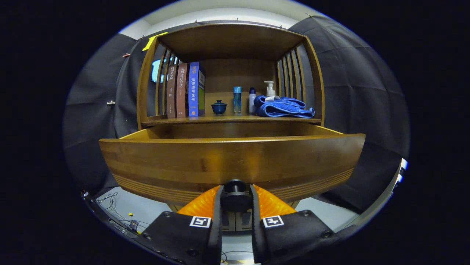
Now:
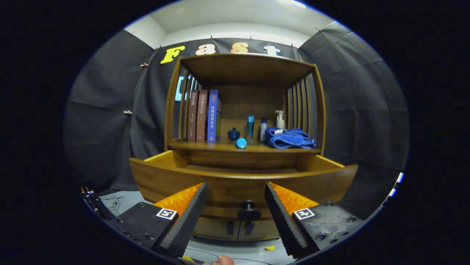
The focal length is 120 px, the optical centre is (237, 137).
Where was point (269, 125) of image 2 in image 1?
[259, 95]
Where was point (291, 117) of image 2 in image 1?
[282, 89]
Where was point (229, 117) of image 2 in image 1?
[214, 91]
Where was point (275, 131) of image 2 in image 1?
[266, 98]
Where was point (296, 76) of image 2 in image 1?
[285, 46]
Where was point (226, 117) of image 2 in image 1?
[210, 91]
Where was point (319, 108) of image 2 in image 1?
[314, 75]
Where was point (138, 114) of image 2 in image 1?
[121, 103]
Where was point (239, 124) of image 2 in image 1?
[225, 97]
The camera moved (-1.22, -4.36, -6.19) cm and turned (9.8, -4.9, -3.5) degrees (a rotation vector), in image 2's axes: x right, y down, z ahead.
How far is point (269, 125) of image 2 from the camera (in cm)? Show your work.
Same point in image 1: (259, 95)
Lens distortion: too large to triangulate
Estimated depth ≈ 67.4 cm
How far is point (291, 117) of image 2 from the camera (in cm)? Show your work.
Same point in image 1: (282, 89)
Lens distortion: too large to triangulate
Estimated depth ≈ 63.6 cm
